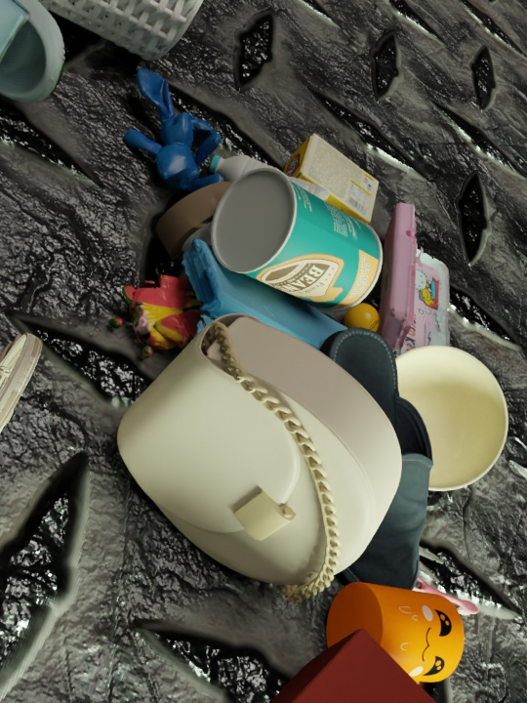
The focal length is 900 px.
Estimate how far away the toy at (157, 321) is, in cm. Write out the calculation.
Edge pixels: (160, 275), (180, 348)
True size ≈ 7.2 cm
Size in the image = sqrt((180 - 160)^2 + (348 - 275)^2) = 76 px
Depth = focal length * true size / size in the image = 900 * 7.2 / 76 = 85.3 cm
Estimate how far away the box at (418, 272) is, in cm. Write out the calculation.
Edge pixels: (406, 202), (408, 350)
True size ≈ 17.9 cm
Size in the image = sqrt((408 - 406)^2 + (350 - 202)^2) = 148 px
Depth = focal length * true size / size in the image = 900 * 17.9 / 148 = 108.9 cm
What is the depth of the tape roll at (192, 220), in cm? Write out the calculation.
Edge pixels: (228, 182), (170, 257)
True size ≈ 9.6 cm
Size in the image = sqrt((228 - 170)^2 + (257 - 182)^2) = 95 px
Depth = focal length * true size / size in the image = 900 * 9.6 / 95 = 90.9 cm
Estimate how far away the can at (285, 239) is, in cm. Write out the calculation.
Edge pixels: (217, 205), (380, 272)
True size ≈ 17.1 cm
Size in the image = sqrt((380 - 217)^2 + (272 - 205)^2) = 176 px
Depth = focal length * true size / size in the image = 900 * 17.1 / 176 = 87.4 cm
